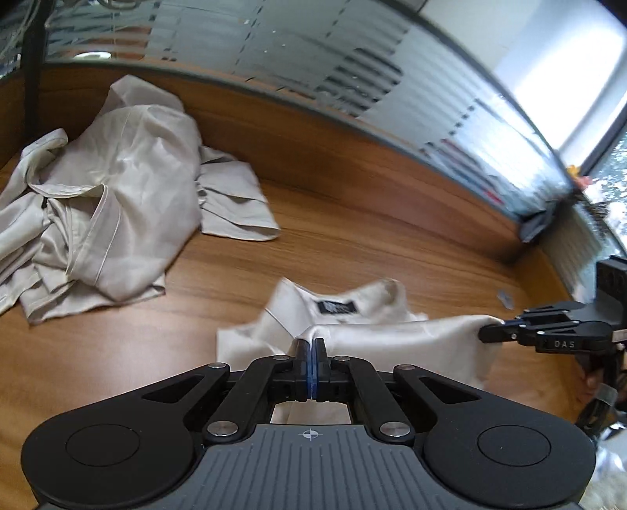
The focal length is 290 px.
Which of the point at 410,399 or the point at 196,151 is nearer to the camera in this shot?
the point at 410,399

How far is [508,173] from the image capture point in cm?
50.5

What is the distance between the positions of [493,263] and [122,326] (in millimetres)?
791

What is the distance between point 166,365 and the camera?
21.4 centimetres

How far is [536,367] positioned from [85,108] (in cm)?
93.0

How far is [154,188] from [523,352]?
0.676m

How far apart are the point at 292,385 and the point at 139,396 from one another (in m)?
0.049

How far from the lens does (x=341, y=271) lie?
15.07 inches

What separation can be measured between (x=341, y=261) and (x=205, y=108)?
0.951ft

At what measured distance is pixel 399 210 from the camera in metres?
0.540

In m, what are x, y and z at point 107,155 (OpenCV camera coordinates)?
(-0.243, -0.136, 0.267)

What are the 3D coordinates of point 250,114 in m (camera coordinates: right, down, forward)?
(-0.084, -0.220, 0.368)

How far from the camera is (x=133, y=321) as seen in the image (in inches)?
8.71

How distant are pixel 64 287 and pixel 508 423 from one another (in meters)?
0.304

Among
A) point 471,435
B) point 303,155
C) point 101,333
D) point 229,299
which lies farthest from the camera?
point 303,155

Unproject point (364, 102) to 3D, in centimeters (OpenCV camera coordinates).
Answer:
(8.2, -25.2, 38.6)

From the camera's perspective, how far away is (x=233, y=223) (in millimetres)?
344

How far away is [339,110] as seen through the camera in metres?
0.388

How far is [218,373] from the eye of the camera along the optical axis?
0.085m

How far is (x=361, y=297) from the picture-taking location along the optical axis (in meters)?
0.348

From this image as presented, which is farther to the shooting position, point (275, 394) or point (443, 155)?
point (443, 155)

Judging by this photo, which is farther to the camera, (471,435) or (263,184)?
(263,184)

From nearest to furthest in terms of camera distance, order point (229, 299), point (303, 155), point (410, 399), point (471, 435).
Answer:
1. point (471, 435)
2. point (410, 399)
3. point (229, 299)
4. point (303, 155)
